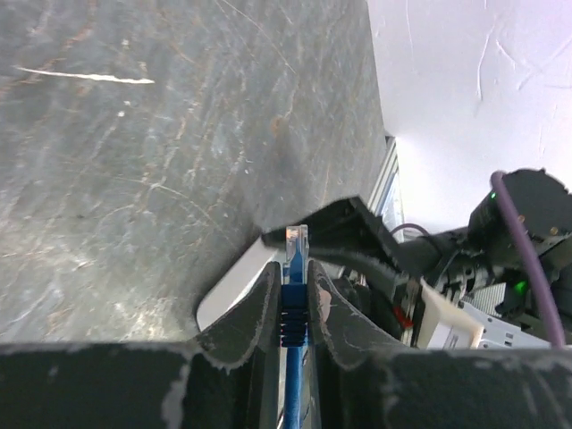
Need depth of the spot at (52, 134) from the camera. roughly 0.173 meters
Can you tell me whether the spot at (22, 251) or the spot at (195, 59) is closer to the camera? the spot at (22, 251)
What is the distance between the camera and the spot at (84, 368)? roughly 0.033 meters
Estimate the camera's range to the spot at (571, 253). roughly 0.255 meters
